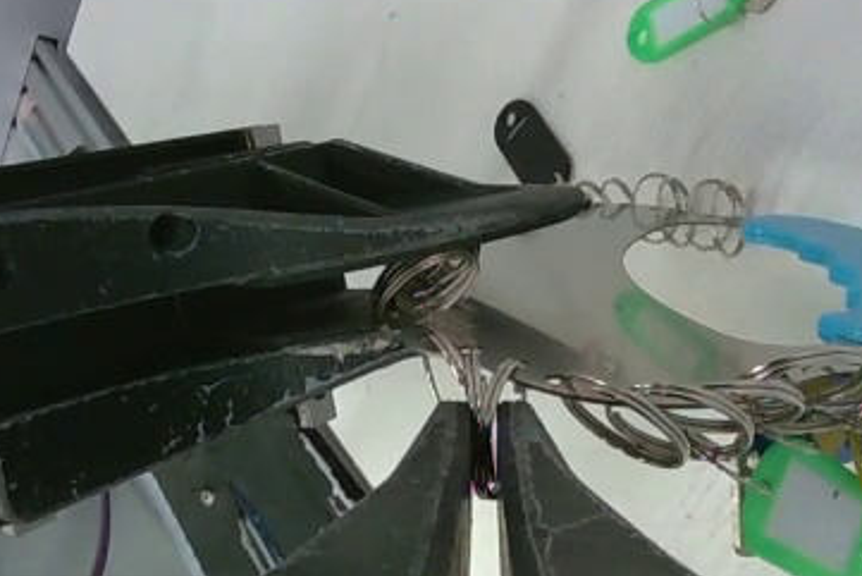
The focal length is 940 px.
Is it correct to say that the green tag at (813, 522) sits farther from the camera than the green tagged key at (705, 3)? -> no
Making a collage where they overlap and the real depth order is kept, which of the green tag at (813, 522) or the green tagged key at (705, 3) goes behind? -> the green tagged key
